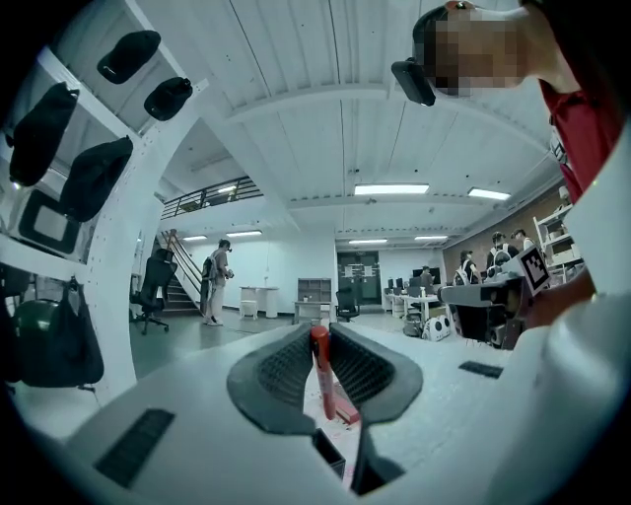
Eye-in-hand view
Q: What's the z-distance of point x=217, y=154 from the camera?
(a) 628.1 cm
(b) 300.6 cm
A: (b) 300.6 cm
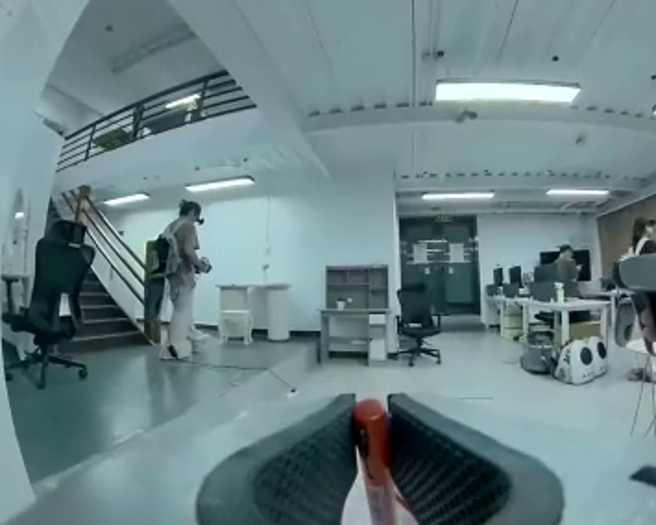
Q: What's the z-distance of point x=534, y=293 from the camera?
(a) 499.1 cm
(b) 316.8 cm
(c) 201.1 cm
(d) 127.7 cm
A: (b) 316.8 cm
